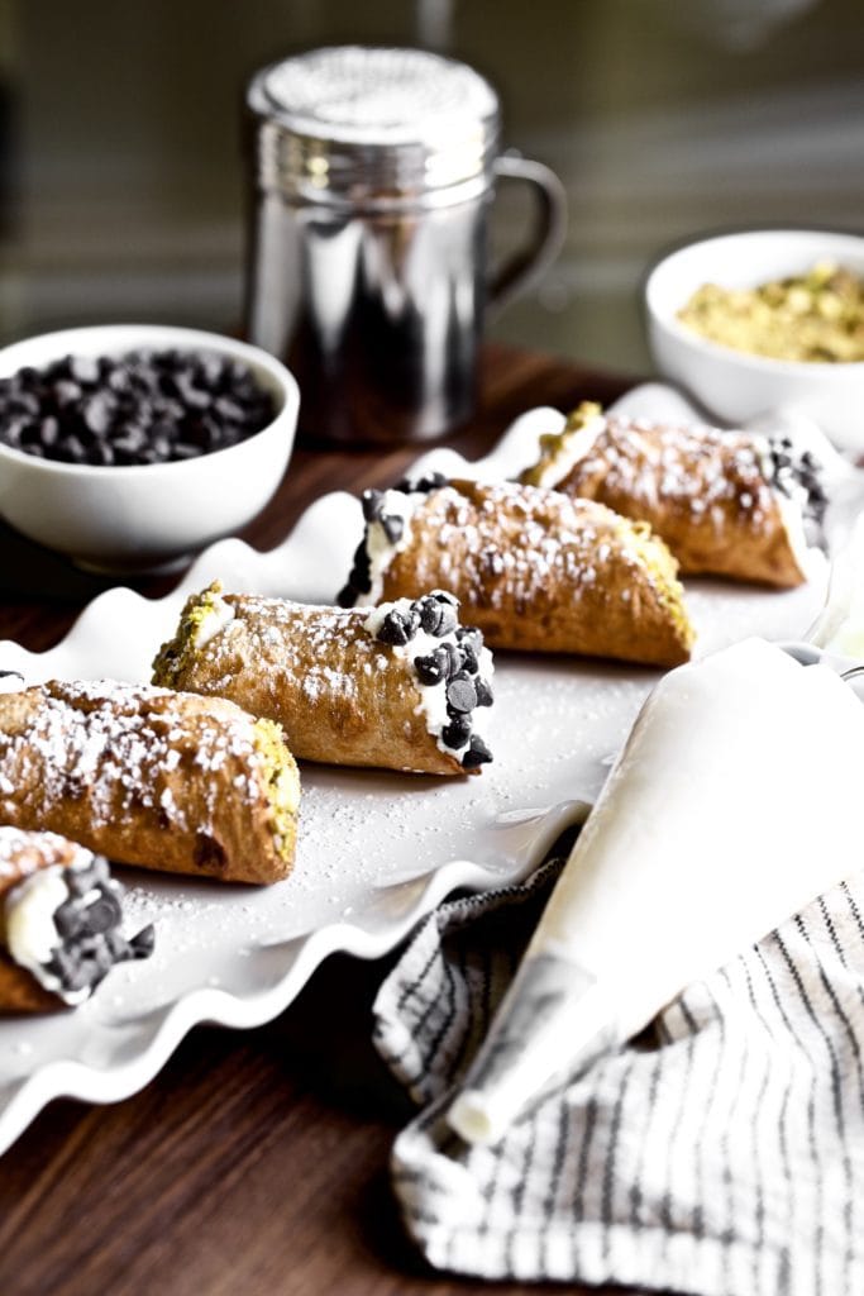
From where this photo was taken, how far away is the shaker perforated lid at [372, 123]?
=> 65.9 cm
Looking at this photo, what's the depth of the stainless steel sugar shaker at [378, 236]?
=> 66.7 cm
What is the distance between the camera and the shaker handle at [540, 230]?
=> 73.9 cm
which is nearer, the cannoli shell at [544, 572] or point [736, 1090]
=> point [736, 1090]
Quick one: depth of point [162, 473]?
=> 59.1 cm
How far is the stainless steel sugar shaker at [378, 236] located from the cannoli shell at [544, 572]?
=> 13.6 cm
